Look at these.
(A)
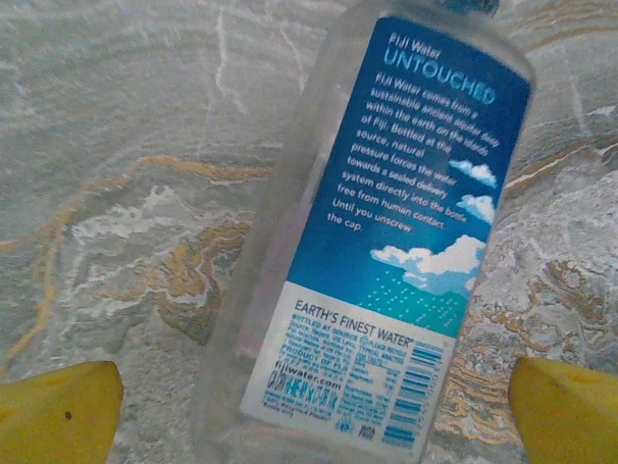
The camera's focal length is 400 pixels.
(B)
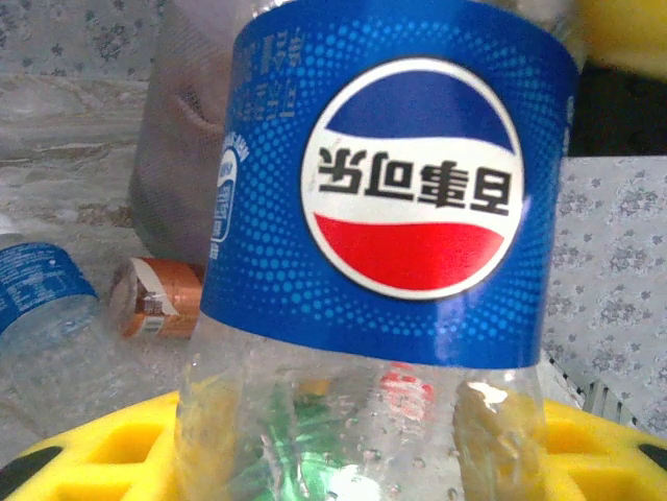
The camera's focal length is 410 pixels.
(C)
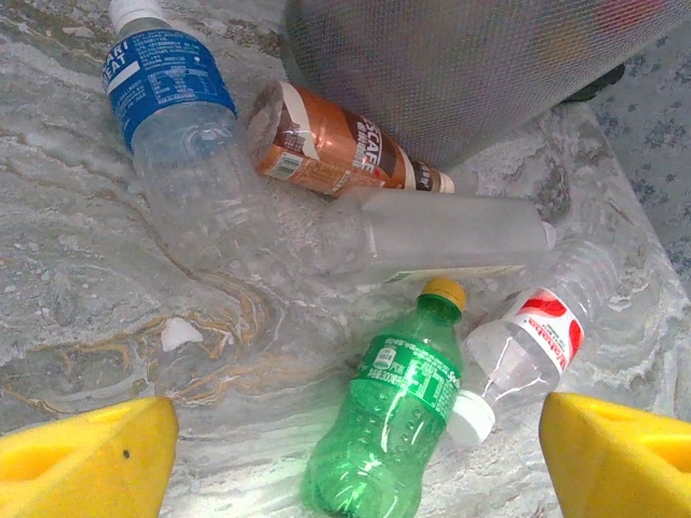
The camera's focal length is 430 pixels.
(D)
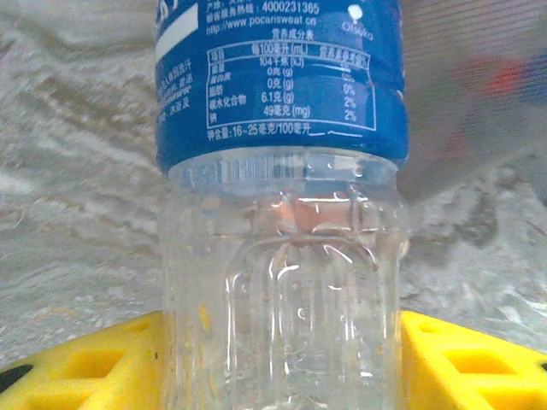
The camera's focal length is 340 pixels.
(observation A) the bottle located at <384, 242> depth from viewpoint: 8.2 centimetres
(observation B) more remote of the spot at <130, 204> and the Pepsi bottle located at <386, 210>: The spot at <130, 204>
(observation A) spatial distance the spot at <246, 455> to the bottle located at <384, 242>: 5.3 centimetres
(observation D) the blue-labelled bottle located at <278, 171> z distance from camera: 6.1 centimetres
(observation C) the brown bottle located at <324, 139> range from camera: 25.6 centimetres
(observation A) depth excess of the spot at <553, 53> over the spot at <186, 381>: 2.7 centimetres
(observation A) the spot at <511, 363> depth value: 14.5 centimetres
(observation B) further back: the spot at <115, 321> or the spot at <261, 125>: The spot at <115, 321>
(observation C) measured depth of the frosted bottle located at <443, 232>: 28.4 centimetres
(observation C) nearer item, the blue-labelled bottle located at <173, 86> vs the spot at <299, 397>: The blue-labelled bottle located at <173, 86>
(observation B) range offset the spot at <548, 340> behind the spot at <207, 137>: 43.2 centimetres
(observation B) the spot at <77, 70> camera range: 48.5 centimetres
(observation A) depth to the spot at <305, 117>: 13.7 centimetres
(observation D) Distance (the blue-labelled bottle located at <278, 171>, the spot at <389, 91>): 2.9 centimetres
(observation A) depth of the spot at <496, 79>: 8.8 centimetres
